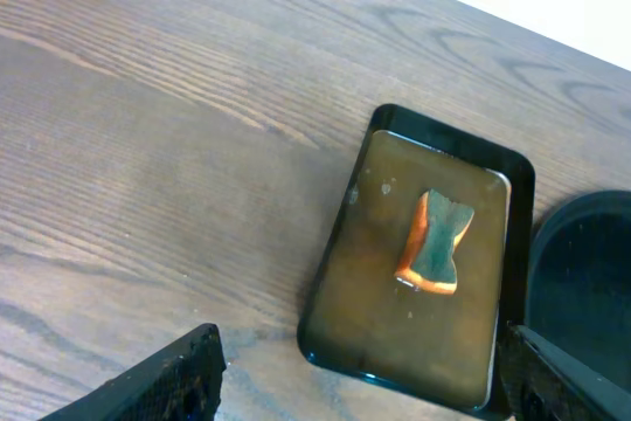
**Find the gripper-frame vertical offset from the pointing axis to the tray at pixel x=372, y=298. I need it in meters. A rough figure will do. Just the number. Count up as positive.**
-0.15

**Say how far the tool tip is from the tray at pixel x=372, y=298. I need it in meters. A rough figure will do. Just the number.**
0.26

